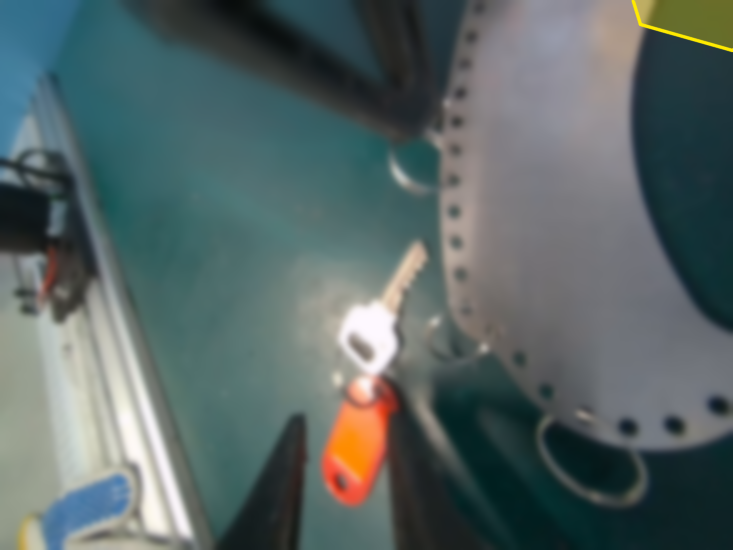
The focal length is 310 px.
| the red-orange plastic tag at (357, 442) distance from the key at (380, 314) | 5 centimetres |
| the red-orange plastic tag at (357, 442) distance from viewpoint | 12 centimetres |
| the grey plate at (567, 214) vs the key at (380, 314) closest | The grey plate |
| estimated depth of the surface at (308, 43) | 7 centimetres |
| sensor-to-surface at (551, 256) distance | 10 centimetres |
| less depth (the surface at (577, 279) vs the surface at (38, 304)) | The surface at (577, 279) |
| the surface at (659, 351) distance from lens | 9 centimetres |
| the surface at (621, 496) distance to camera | 9 centimetres |
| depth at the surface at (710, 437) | 9 centimetres |
